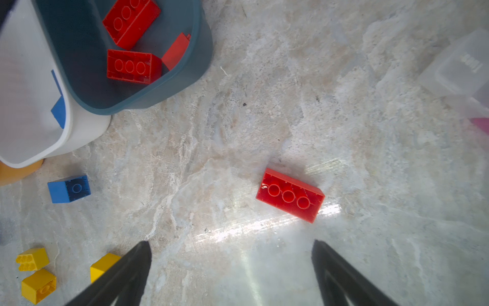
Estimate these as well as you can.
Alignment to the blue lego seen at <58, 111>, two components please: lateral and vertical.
Left 25.1 cm and up 2.5 cm.
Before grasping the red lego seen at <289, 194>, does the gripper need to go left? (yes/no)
No.
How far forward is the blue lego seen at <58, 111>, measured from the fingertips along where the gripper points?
19.3 cm.
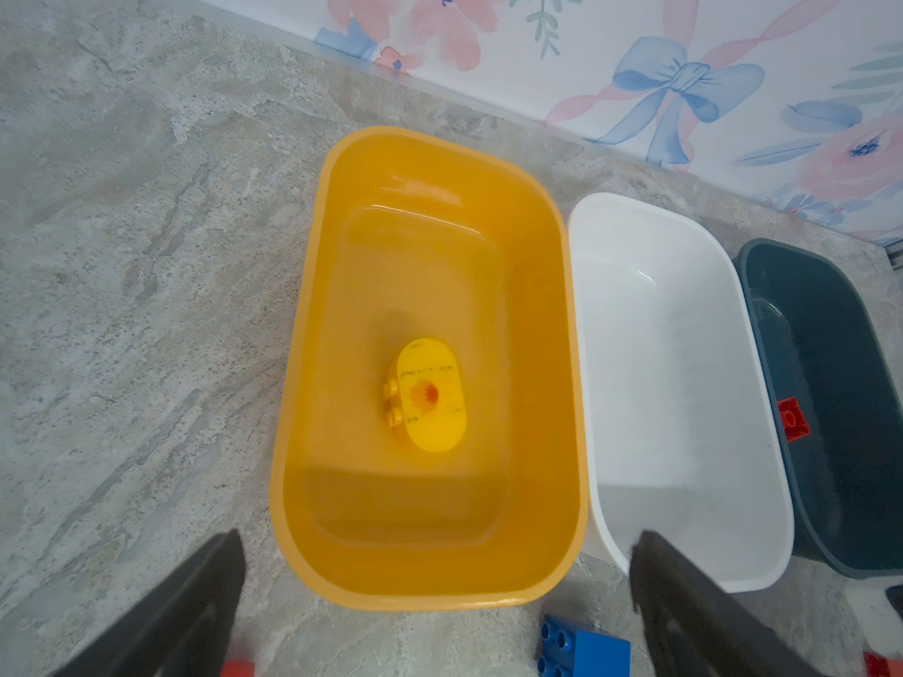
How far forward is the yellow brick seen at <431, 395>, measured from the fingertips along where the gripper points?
13.8 cm.
